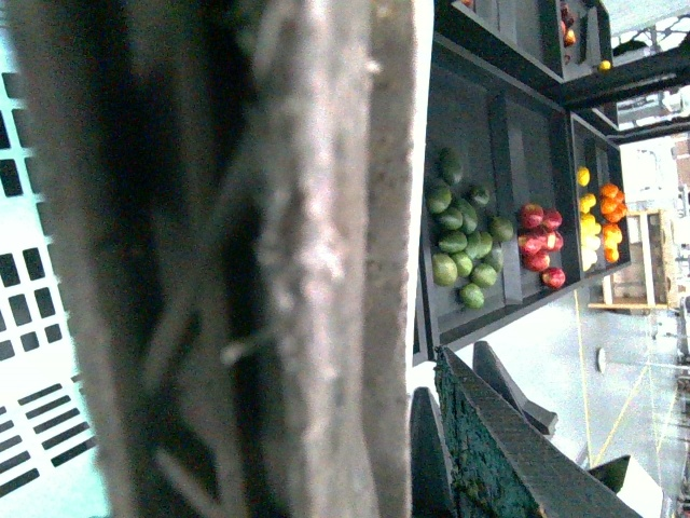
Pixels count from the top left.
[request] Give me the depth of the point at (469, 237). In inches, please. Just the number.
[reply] 36.0
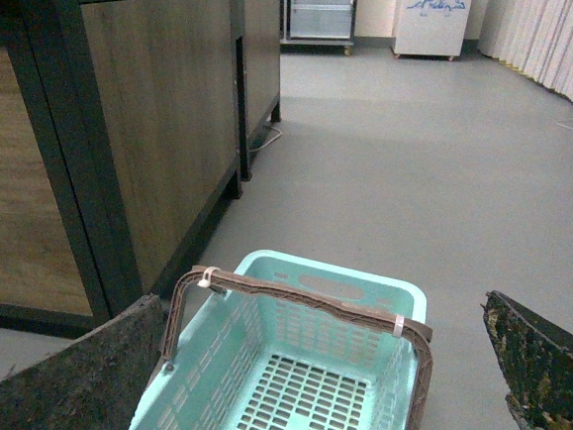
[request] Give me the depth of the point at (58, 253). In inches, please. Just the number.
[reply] 22.3
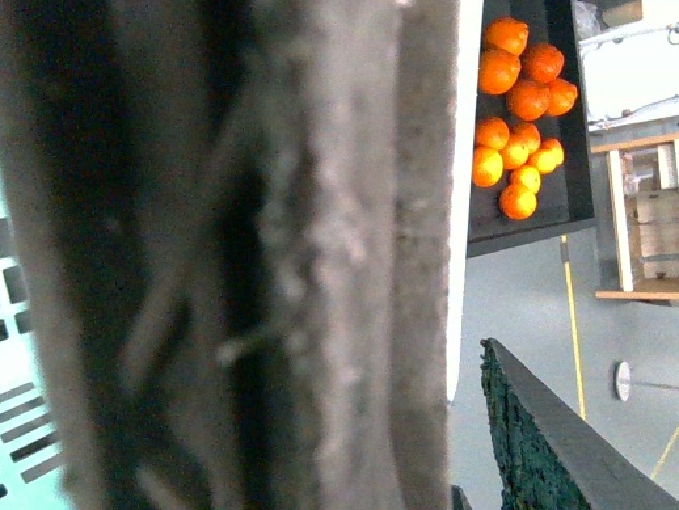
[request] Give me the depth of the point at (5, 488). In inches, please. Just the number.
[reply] 10.2
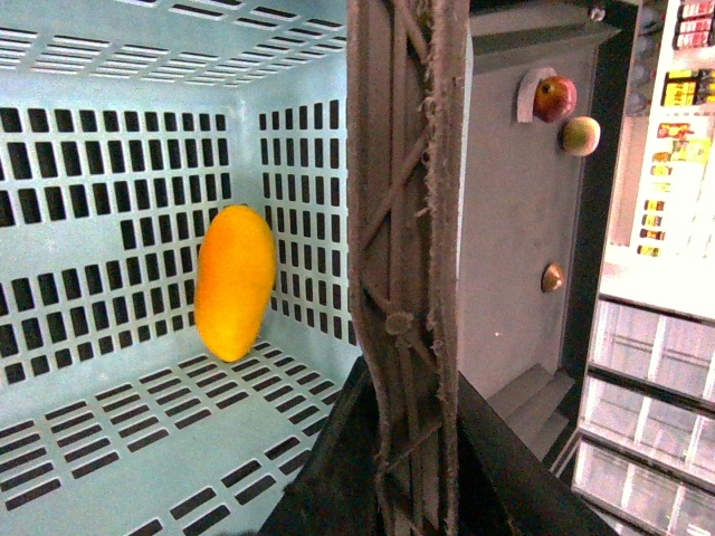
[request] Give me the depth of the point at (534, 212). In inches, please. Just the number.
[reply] 38.3
